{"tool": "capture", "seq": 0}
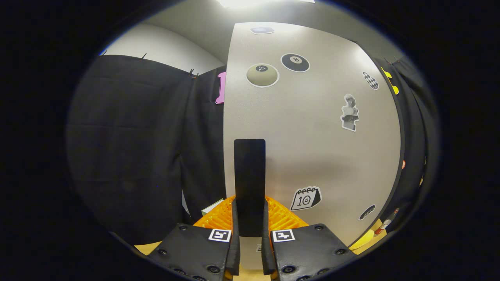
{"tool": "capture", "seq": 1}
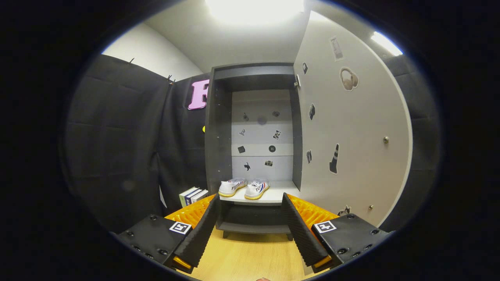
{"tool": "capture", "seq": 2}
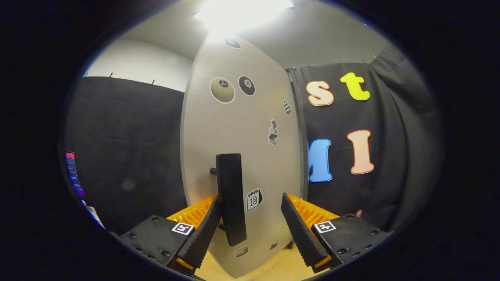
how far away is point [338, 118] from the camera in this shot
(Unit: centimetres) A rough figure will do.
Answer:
71
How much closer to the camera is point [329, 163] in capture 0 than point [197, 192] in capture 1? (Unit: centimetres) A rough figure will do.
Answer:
45
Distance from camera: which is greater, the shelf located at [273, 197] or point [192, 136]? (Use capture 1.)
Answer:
point [192, 136]
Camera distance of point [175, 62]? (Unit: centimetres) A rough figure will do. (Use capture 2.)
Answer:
145
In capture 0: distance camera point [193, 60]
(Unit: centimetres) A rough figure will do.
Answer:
159
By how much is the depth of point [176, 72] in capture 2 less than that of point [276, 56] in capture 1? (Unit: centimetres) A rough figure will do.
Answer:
27
